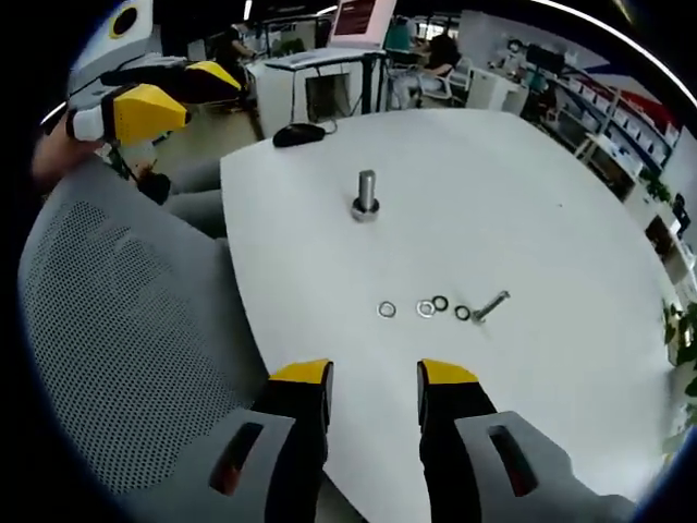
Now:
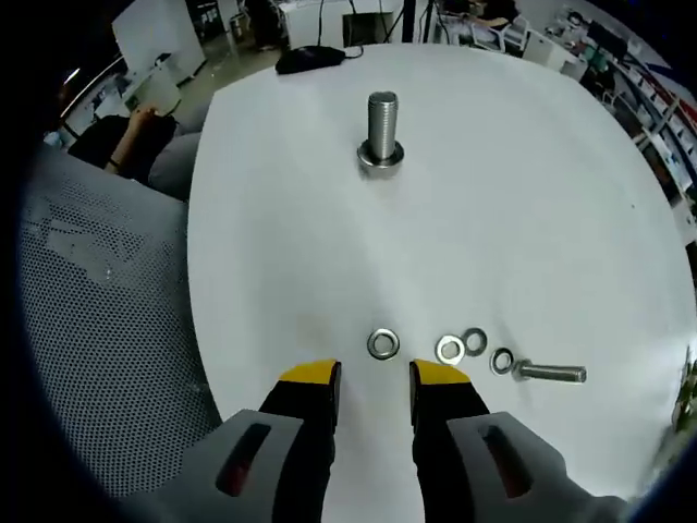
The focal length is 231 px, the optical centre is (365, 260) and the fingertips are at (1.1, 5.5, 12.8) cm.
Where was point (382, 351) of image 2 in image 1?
[385, 312]
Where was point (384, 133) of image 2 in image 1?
[368, 194]
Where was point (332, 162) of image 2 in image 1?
[334, 214]
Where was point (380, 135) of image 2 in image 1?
[366, 195]
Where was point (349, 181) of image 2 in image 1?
[345, 225]
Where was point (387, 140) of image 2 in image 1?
[370, 198]
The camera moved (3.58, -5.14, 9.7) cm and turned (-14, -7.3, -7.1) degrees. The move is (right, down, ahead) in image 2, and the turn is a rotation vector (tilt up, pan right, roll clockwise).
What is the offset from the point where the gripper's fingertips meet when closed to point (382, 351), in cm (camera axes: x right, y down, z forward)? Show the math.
In image 1: (385, 312)
Lens distortion: small
Without the rotation = (385, 312) rotated by (14, 7.3, 7.1) degrees = (411, 259)
Shift in y = 259 - 351 = -92 px
Pixels from centre = 259 - 260 = -1 px
Depth = (focal length * move down - pixels from centre * move ahead) / shift = (231 * (-5.14) - (-1) * 9.7) / (-92) = (-1187.34 - (-9.7)) / (-92) = -1177.64 / (-92) = 12.8 cm
Right of the camera ~ 1.0 cm
Down from the camera ~ 5.3 cm
Offset = (right, down, depth) - fingertips = (1.0, 5.3, 12.8) - (1.1, 5.5, 12.8) = (-0.1, -0.2, 0.0) cm
Is that point where the fingertips would close? yes
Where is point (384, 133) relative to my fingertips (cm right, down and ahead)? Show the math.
In image 1: (368, 194)
Lens distortion: too large to triangulate
Estimated depth ~ 13.8 cm
Right of the camera ~ 1.3 cm
Down from the camera ~ -8.5 cm
Offset = (right, down, depth) - fingertips = (1.3, -8.5, 13.8) - (1.1, 5.5, 12.8) = (0.2, -14.0, 1.0) cm
Is that point where the fingertips would close? no
